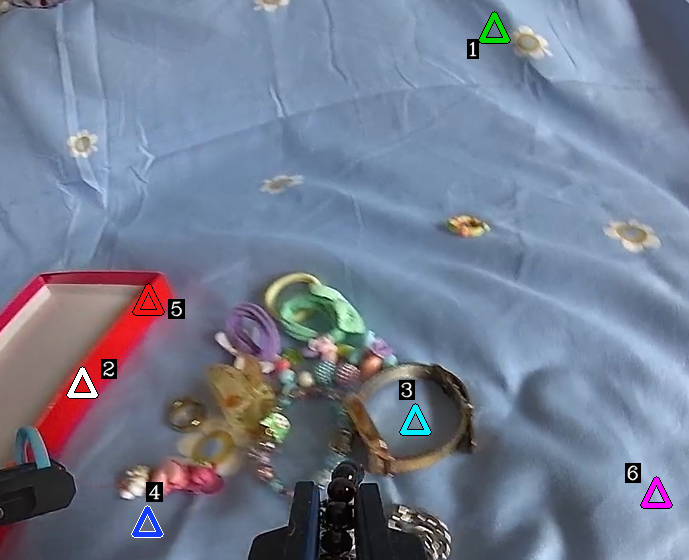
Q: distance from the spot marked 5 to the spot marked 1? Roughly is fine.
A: About 47 cm apart.
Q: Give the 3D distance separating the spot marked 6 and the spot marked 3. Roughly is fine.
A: That's roughly 12 cm.
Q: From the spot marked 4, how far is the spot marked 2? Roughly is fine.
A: Approximately 13 cm.
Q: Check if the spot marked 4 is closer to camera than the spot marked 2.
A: yep
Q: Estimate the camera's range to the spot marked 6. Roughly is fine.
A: I'd estimate 14 cm.
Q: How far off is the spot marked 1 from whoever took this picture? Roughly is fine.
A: Approximately 45 cm.
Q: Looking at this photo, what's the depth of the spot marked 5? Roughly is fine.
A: Depth: 33 cm.
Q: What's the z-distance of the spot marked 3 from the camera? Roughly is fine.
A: Around 21 cm.
